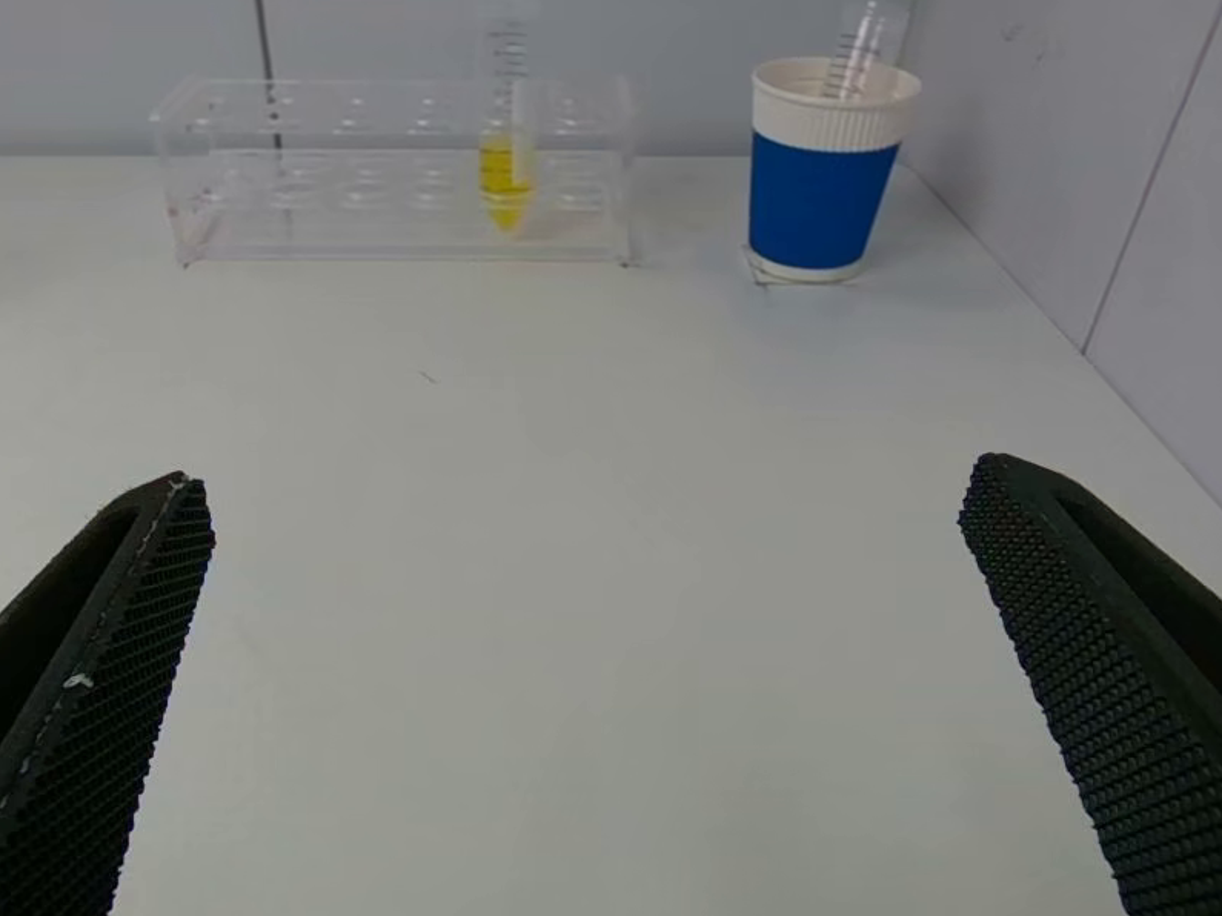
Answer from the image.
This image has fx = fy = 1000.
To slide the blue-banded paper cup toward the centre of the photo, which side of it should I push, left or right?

Right.

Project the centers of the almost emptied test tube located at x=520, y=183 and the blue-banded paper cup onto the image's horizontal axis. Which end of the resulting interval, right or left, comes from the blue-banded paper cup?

Right.

